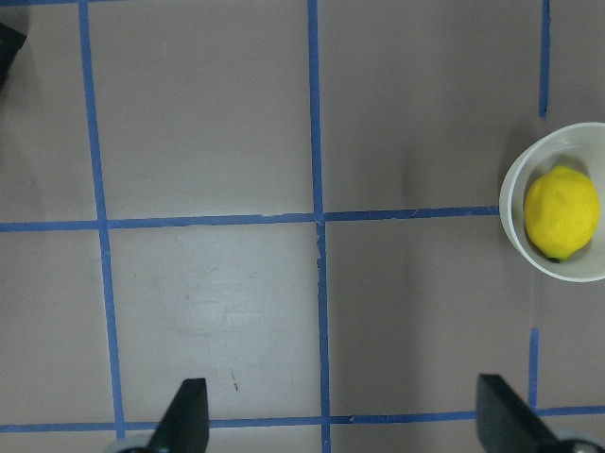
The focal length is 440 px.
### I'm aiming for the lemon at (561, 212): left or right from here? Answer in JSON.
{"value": "right"}

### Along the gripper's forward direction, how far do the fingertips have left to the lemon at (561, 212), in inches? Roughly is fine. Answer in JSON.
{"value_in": 11}

